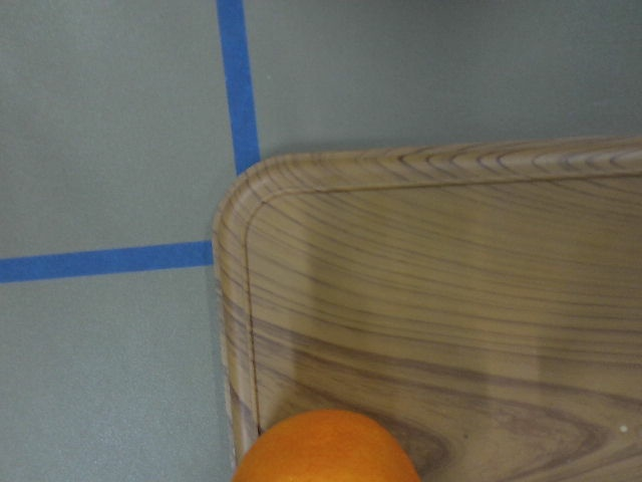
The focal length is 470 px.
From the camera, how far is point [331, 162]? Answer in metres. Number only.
0.167
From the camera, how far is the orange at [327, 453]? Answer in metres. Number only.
0.141
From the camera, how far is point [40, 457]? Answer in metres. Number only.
0.193
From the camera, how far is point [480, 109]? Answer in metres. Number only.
0.170
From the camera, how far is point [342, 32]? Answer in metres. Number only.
0.169
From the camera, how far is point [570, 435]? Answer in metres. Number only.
0.174
